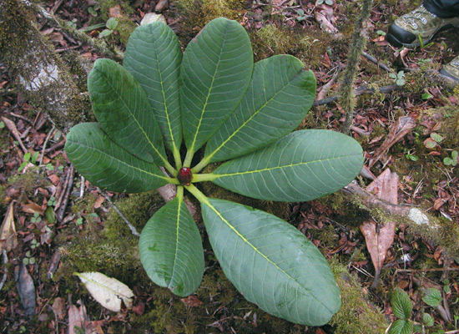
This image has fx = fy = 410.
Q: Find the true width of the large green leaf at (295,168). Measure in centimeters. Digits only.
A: 13
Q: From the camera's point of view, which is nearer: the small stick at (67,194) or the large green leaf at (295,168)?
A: large green leaf
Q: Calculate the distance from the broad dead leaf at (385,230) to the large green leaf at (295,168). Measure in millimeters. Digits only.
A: 347
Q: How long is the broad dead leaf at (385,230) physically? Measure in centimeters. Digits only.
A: 29
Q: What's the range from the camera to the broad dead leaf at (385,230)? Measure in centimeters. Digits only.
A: 99
